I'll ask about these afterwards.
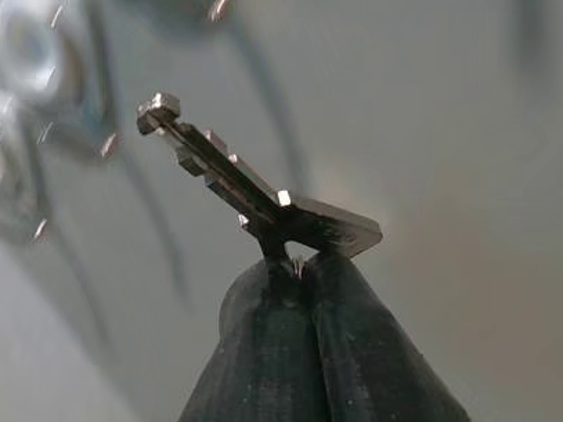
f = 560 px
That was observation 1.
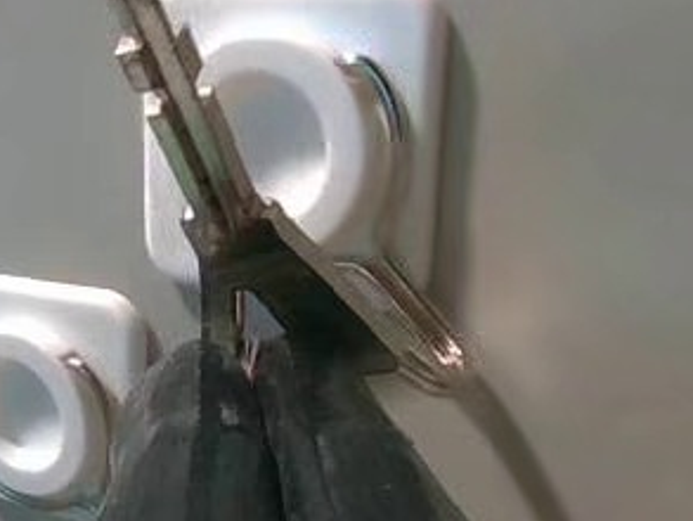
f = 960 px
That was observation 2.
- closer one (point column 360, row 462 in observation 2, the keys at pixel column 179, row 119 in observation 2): point column 360, row 462 in observation 2
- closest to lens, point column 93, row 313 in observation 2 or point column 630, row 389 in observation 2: point column 630, row 389 in observation 2
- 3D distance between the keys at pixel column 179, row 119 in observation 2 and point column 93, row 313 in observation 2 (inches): 2.3
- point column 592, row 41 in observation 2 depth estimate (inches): 4.5
